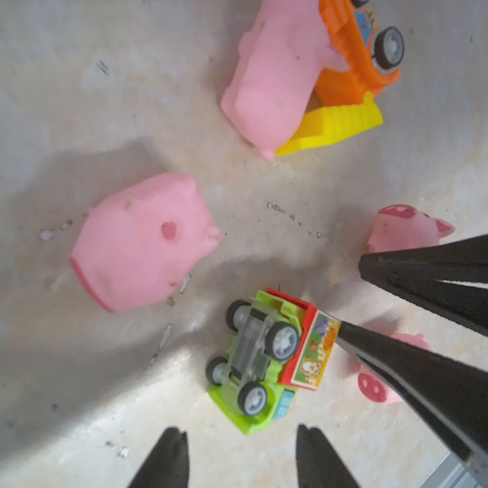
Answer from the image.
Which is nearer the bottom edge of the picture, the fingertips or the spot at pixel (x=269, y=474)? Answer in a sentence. The spot at pixel (x=269, y=474) is closer to the bottom edge than the fingertips.
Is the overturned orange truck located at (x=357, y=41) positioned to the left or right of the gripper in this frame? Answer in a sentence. Relative to my fingers, the overturned orange truck located at (x=357, y=41) is on my right.
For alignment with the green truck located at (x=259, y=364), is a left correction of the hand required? no
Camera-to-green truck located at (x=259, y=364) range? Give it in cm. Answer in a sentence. Looking through the camera, the green truck located at (x=259, y=364) is about 11.1cm away.
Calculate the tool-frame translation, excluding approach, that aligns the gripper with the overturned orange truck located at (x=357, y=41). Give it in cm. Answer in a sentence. The in-plane displacement from the gripper axis to the overturned orange truck located at (x=357, y=41) amounts to 4.3cm right and 9.9cm up.
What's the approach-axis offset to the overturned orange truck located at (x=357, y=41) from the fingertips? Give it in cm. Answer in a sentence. Along where the gripper points, the separation between its tips and the overturned orange truck located at (x=357, y=41) is 6.3cm.
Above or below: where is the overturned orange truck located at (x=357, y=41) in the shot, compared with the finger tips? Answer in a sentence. In the shot, the overturned orange truck located at (x=357, y=41) is above the finger tips.
